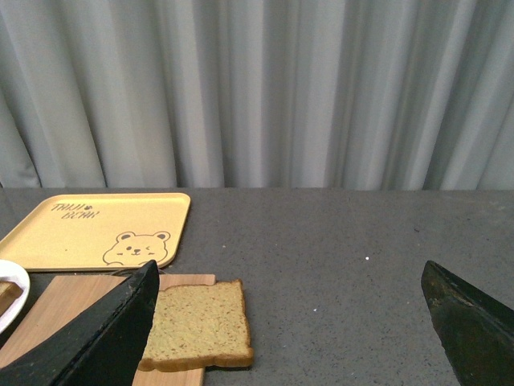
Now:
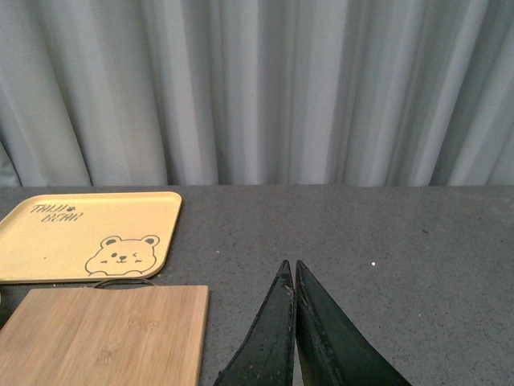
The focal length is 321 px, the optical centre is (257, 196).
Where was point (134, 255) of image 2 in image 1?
[147, 248]
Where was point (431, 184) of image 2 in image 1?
[424, 188]
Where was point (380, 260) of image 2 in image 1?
[373, 255]
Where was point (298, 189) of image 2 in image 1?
[299, 192]
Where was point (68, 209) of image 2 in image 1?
[86, 208]
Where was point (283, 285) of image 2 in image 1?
on the gripper
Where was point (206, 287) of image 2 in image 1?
[213, 275]
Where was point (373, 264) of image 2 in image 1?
[367, 258]
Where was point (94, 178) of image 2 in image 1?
[109, 180]
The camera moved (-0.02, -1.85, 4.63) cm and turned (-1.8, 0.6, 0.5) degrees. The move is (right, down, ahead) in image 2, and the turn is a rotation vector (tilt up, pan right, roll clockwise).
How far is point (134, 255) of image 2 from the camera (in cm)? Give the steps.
Match in image 1: (147, 248)
Lens distortion: small
Corrected for the turn = (147, 248) rotated by (1.8, -0.6, -0.5) degrees = (144, 239)
Parallax in y = 239 − 255 = -16 px
Pixels from centre = 239 − 196 = 43 px
Depth = (focal length × move down − pixels from centre × move ahead) ÷ parallax = (321 × (-1.85) − 43 × 4.63) ÷ (-16) = (-593.85 − 199.09) ÷ (-16) = -792.94 ÷ (-16) = 49.6 cm
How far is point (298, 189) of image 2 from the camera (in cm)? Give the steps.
Match in image 1: (299, 192)
Lens distortion: small
Corrected for the turn = (299, 192) rotated by (1.8, -0.6, -0.5) degrees = (296, 182)
Parallax in y = 182 − 189 = -7 px, too small to triangulate
Depth by eye ≈ 68.1 cm
